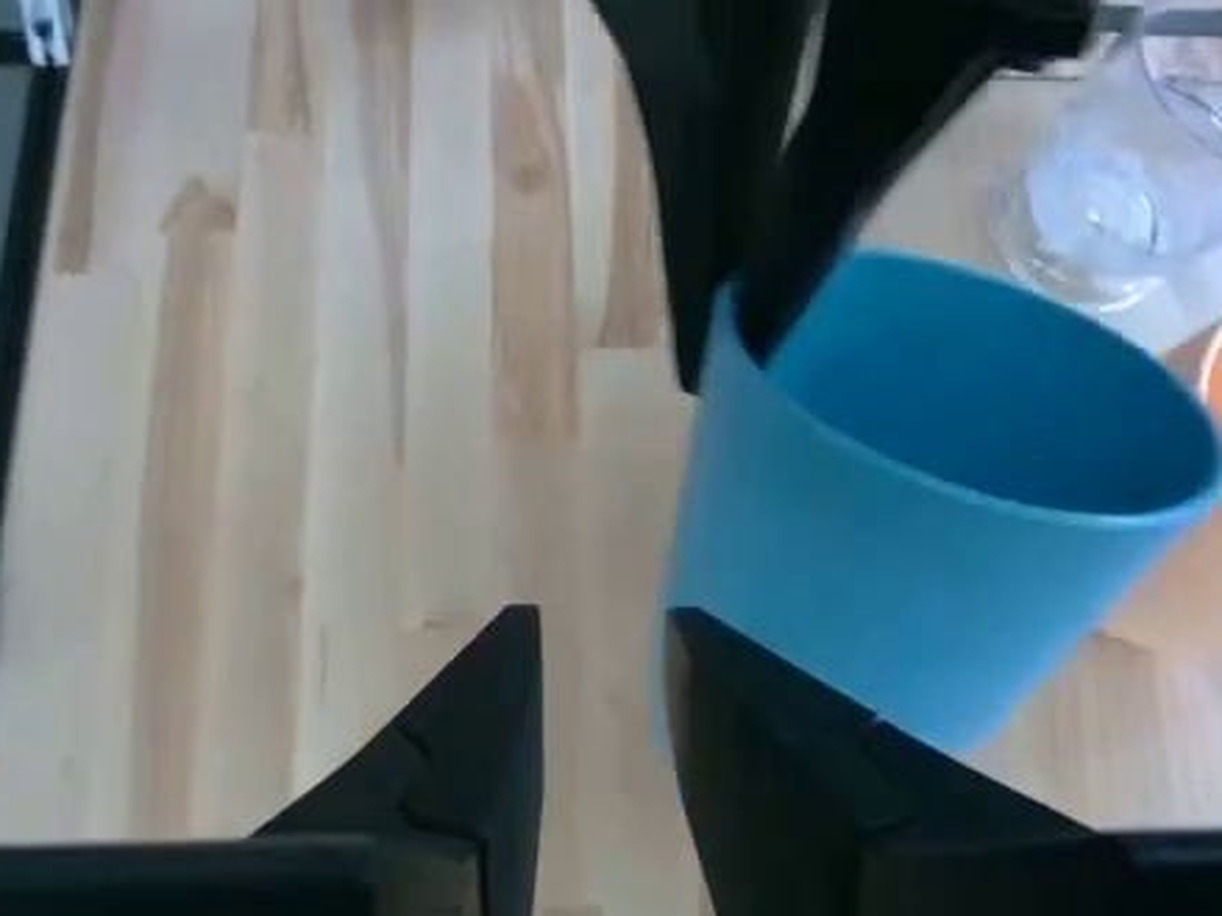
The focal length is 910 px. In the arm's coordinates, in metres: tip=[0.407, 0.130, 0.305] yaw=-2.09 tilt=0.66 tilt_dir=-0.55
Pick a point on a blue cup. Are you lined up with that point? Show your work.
Blue cup: pixel (947, 580)
Going straight down, the gripper lands at: (545, 740)
Error right in the image ≈ 0.045 m
Error up in the image ≈ 0.010 m
Image right, in the arm's axes = (cos(yaw), sin(yaw)) = (cos(-2.09), sin(-2.09)) = (-0.496, -0.868)
Image up, in the arm's axes = (-sin(yaw), cos(yaw)) = (0.868, -0.496)
Move = error right × image right + error up × image up = 0.045 × (-0.496, -0.868) + 0.010 × (0.868, -0.496) = (-0.014, -0.044) m
Target = tip + move = (0.407, 0.130) + (-0.014, -0.044) = (0.393, 0.086) m
Distance to move = √((-0.014)² + (-0.044)²) = 0.046 m
Lined up (within 0.02 m)? 0.046 ≥ 0.02, so no
